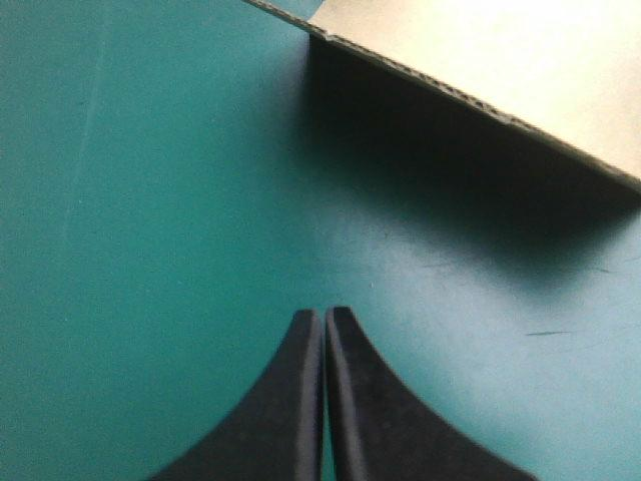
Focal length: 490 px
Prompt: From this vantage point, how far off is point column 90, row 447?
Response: 212 mm or so.

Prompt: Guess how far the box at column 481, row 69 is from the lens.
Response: Maybe 219 mm.

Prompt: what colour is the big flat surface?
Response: dark green

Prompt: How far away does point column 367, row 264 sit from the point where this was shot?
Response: Estimated at 209 mm.

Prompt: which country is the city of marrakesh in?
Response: marrakesh is in morocco.

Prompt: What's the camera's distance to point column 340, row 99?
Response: I'd say 231 mm.

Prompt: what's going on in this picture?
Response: a dark two-fingered gripper points at a mostly bare green surface, with a piece of brown cardboard, maybe part of a box, at the top right.

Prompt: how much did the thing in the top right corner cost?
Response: can't tell from the photo

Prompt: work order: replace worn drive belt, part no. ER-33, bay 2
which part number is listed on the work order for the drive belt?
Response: the part number is ER-33.

